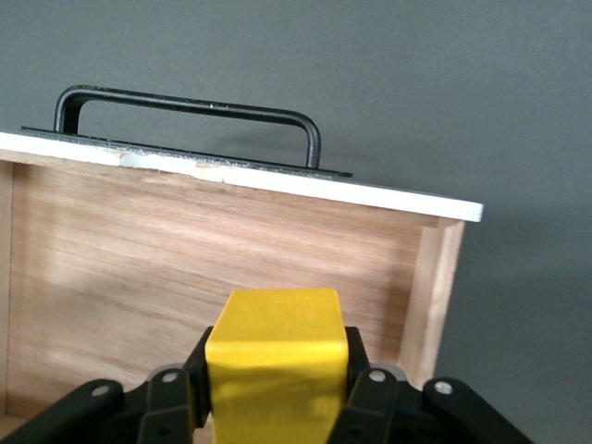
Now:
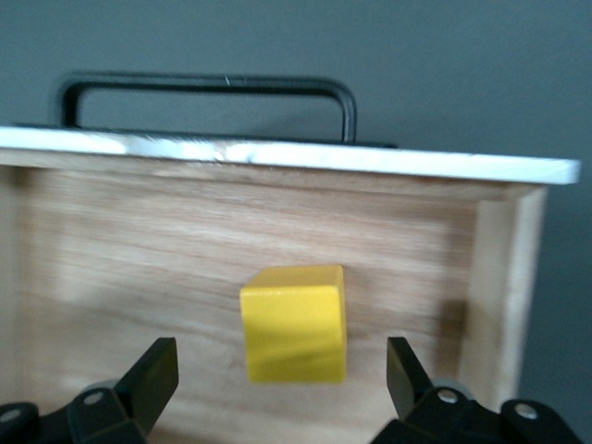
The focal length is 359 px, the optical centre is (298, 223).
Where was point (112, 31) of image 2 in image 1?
[111, 33]
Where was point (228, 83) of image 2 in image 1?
[211, 107]
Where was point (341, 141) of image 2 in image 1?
[305, 166]
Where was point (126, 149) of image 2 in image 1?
[120, 161]
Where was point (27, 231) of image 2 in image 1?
[22, 218]
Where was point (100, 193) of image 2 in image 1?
[92, 190]
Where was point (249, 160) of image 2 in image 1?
[223, 181]
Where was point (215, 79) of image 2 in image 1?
[201, 103]
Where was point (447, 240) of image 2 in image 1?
[394, 254]
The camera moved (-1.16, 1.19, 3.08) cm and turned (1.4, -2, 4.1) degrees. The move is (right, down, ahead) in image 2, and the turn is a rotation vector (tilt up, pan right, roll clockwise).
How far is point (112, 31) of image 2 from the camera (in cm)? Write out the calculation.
Same point in image 1: (111, 33)
Lens distortion: small
Corrected for the turn = (111, 33) rotated by (-1.4, 2, -4.1) degrees = (116, 60)
Shift in y = 60 − 31 = 29 px
Pixels from centre = 60 − 223 = -163 px
Depth = (focal length × move down − pixels from centre × move ahead) / shift = (359 × 1.19 − (-163) × 3.08) / 29 = (427.21 − (-502.04)) / 29 = 929.25 / 29 = 32.0 cm
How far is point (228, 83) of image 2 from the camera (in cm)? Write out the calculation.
Same point in image 1: (211, 107)
Lens distortion: small
Corrected for the turn = (211, 107) rotated by (-1.4, 2, -4.1) degrees = (217, 123)
Shift in y = 123 − 83 = 40 px
Pixels from centre = 123 − 223 = -100 px
Depth = (focal length × move down − pixels from centre × move ahead) / shift = (359 × 1.19 − (-100) × 3.08) / 40 = (427.21 − (-308)) / 40 = 735.21 / 40 = 18.4 cm
